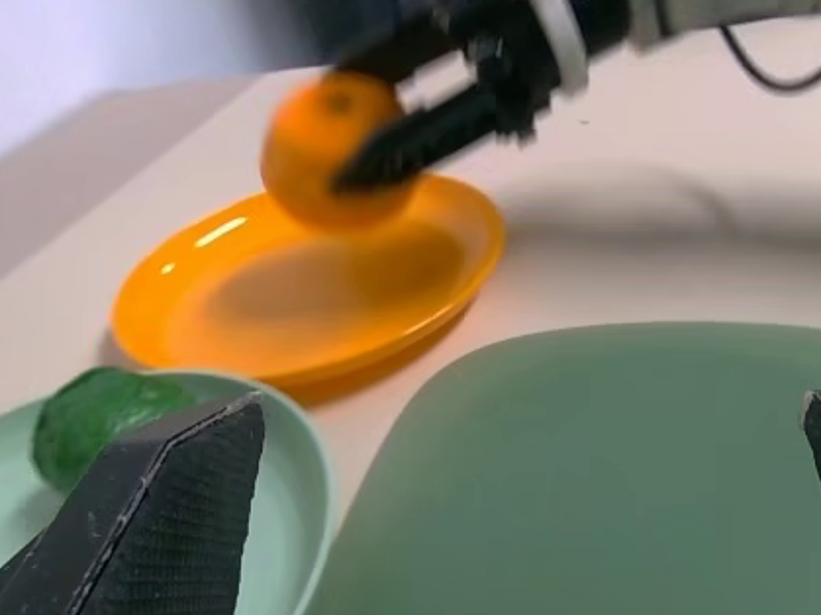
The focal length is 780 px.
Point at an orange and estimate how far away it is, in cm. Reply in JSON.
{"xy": [332, 114], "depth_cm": 33.9}
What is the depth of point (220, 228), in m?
0.447
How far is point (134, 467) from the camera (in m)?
0.073
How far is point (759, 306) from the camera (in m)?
0.308
